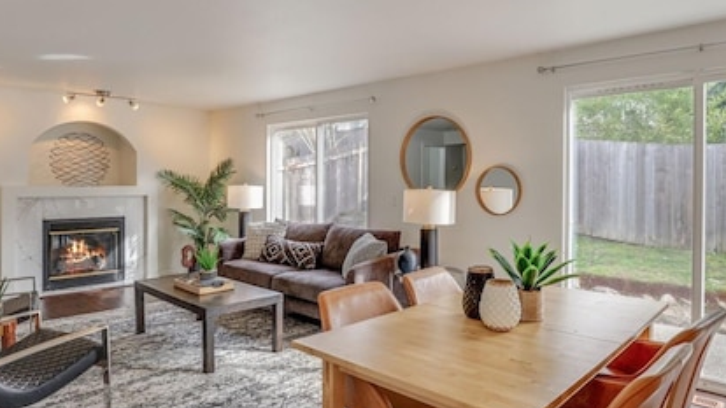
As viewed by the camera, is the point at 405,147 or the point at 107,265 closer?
the point at 405,147

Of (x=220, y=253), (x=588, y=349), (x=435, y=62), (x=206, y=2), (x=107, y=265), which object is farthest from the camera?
(x=107, y=265)

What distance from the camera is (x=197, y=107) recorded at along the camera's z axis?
7254 millimetres

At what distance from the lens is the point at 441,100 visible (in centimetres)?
461

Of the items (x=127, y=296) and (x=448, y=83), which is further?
(x=127, y=296)

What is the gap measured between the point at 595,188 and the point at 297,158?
12.6ft

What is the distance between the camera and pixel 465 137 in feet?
14.4

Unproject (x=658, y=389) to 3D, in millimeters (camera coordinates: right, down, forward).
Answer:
(830, 519, 1326)

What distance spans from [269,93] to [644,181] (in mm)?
4226

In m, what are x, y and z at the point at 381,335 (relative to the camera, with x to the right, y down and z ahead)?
(0.08, 0.52, 1.96)

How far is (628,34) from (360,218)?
3.30m

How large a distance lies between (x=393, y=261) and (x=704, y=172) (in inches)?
97.1

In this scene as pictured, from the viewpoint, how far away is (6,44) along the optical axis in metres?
3.94

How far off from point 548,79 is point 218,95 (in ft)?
13.3

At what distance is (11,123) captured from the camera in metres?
5.86

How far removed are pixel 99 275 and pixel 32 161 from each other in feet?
5.34

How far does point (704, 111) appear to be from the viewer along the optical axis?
306 centimetres

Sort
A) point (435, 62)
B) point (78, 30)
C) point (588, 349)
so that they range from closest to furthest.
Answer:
point (588, 349), point (78, 30), point (435, 62)

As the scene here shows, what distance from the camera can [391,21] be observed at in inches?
125

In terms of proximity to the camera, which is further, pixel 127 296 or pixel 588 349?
pixel 127 296

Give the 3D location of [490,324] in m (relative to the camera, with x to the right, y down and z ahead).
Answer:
(0.52, 0.49, 1.97)

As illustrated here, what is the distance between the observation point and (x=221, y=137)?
740 cm

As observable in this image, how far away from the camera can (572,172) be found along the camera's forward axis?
12.4 ft
